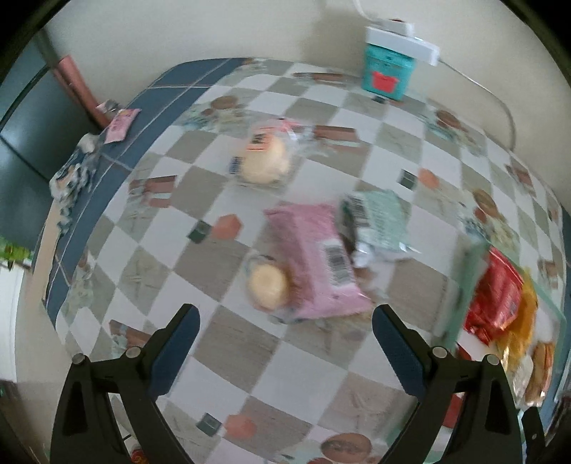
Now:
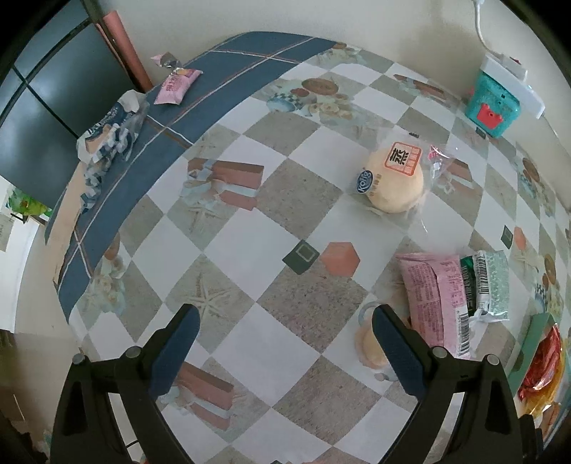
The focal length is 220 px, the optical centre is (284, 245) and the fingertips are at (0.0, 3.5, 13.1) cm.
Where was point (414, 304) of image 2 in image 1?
[283, 248]
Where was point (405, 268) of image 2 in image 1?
[270, 220]
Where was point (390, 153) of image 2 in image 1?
[251, 138]
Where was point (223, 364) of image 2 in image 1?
[155, 323]
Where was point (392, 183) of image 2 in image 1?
[252, 160]
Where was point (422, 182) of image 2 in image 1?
[280, 153]
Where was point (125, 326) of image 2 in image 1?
[93, 313]
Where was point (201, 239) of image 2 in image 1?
[138, 235]
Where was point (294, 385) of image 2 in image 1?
[204, 333]
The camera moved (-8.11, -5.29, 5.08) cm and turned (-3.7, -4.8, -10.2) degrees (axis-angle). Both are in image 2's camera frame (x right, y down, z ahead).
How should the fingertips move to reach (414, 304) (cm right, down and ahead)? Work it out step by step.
Same point in image 1: (283, 248)
Lens distortion: too large to triangulate
Depth: about 13.8 cm
Right of the camera: about 9.7 cm
Down from the camera: about 4.4 cm
Offset = (right, down, depth) - fingertips = (9.7, 4.4, 13.8) - (0.0, 3.5, 13.1) = (9.7, 0.9, 0.7) cm
If I closed now, would that point be between the fingertips? no
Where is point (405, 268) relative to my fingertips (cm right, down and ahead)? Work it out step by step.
Same point in image 1: (270, 220)
Lens distortion: too large to triangulate
Depth: about 15.0 cm
Right of the camera: about 9.3 cm
Down from the camera: about 1.7 cm
Offset = (right, down, depth) - fingertips = (9.3, 1.7, 15.0) - (0.0, 3.5, 13.1) = (9.3, -1.8, 1.9) cm
If I closed now, would that point be between the fingertips? no
